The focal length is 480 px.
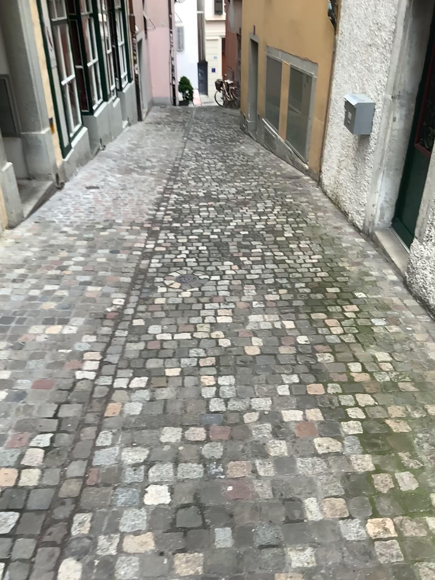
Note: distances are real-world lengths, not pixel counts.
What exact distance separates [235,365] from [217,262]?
1.51 meters

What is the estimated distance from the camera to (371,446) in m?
2.12

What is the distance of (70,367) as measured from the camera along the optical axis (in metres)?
2.68

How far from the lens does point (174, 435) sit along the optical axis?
7.23 feet

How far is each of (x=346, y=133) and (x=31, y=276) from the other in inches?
125

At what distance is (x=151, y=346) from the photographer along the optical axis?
2.90 m

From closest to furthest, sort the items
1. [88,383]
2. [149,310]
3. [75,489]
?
1. [75,489]
2. [88,383]
3. [149,310]

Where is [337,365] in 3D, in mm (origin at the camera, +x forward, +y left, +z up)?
(2697, -673, -451)

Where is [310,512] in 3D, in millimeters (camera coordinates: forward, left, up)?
(1812, -351, -854)

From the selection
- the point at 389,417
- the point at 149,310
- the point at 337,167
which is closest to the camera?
the point at 389,417

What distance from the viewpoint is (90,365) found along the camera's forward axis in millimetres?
2711

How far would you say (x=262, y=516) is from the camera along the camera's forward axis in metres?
1.80

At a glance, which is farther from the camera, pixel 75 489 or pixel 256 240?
pixel 256 240

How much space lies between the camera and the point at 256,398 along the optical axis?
2445mm

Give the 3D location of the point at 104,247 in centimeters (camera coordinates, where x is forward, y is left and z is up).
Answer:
(434, 101, 33)

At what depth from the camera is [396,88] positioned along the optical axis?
3.89m

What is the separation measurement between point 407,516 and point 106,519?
1117mm

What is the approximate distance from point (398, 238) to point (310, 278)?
112 cm

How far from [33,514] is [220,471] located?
73cm

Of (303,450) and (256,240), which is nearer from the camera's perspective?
(303,450)

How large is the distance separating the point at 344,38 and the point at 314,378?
3560mm

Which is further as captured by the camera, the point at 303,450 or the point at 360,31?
the point at 360,31

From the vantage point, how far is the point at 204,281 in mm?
3760
